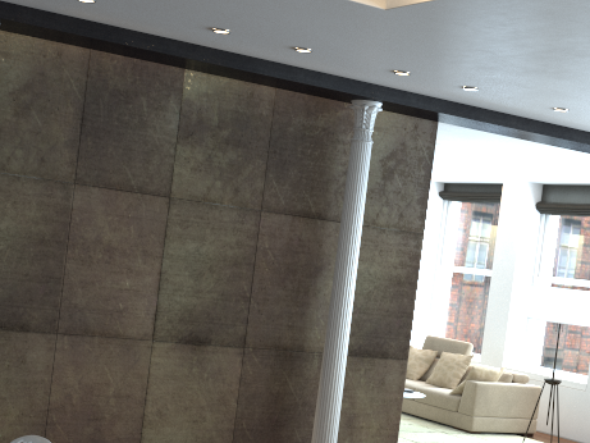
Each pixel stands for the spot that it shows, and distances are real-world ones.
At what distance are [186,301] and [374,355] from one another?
1.74m

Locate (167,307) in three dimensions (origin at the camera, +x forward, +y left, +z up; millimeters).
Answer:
(7875, 895, -604)

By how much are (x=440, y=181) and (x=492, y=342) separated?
8.21 feet

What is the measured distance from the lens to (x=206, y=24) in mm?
6768

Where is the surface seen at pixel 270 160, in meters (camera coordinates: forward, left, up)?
(8.31, 0.18, 0.44)

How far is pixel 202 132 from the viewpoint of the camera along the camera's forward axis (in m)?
7.98

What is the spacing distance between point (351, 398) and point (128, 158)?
8.66 feet

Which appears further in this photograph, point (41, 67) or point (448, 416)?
point (448, 416)

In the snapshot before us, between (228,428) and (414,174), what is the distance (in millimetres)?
2490

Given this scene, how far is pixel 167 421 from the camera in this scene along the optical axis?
7910mm

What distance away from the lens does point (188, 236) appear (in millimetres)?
7948

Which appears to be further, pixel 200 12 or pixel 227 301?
pixel 227 301

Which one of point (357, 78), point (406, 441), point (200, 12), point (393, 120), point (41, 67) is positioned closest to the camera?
point (200, 12)

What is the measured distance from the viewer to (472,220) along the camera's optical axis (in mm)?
15670

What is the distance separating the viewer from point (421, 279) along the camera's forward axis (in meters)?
16.0

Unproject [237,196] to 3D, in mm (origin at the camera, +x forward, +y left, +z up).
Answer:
(8159, 416, 177)

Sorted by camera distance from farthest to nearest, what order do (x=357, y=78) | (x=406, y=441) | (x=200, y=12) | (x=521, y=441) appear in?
1. (x=521, y=441)
2. (x=406, y=441)
3. (x=357, y=78)
4. (x=200, y=12)

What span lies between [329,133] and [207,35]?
1766 millimetres

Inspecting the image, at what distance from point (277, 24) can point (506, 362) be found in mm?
8782

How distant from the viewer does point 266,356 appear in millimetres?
8352

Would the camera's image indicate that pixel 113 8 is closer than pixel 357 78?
Yes

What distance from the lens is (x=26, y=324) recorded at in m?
7.30

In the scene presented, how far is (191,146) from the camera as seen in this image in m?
7.93
